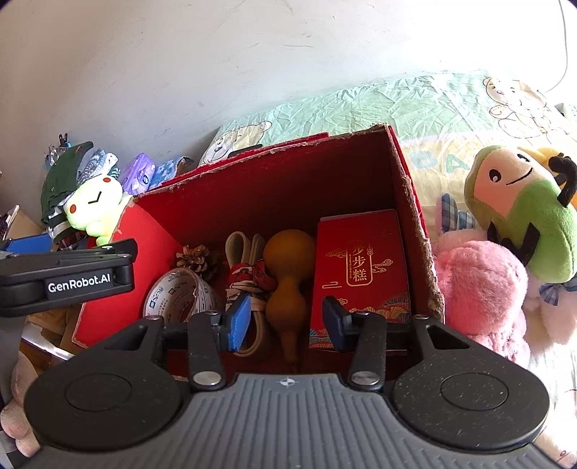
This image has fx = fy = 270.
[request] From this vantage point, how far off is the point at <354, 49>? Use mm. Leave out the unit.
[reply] 460
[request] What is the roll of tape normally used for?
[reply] Sticking or sealing things
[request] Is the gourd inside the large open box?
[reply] Yes, the gourd is inside the large open box.
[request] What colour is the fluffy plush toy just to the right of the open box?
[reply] The fluffy plush toy is pink.
